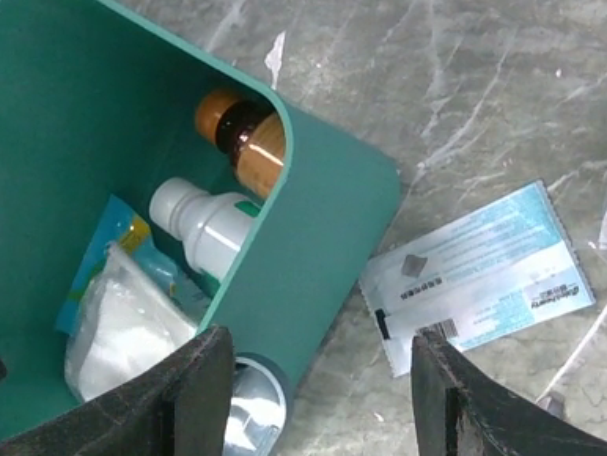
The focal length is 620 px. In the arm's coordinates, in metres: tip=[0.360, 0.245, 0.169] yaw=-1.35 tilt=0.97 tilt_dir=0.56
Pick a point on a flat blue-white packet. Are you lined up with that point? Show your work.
Flat blue-white packet: at (478, 275)
Where the gripper would land if lowered vertically: (480, 306)
Error right in the image ≈ -0.001 m
Error up in the image ≈ 0.014 m
Image right, in the arm's axes = (cos(yaw), sin(yaw)) = (cos(-1.35), sin(-1.35)) = (0.219, -0.976)
Image up, in the arm's axes = (-sin(yaw), cos(yaw)) = (0.976, 0.219)
Move = error right · image right + error up · image up = -0.001 · (0.219, -0.976) + 0.014 · (0.976, 0.219) = (0.013, 0.004) m
Target = tip + move = (0.360, 0.245) + (0.013, 0.004) = (0.373, 0.249) m
Length of the move = √(0.013² + 0.004²) = 0.014 m
Lined up (within 0.02 m)? 0.014 < 0.02, so yes
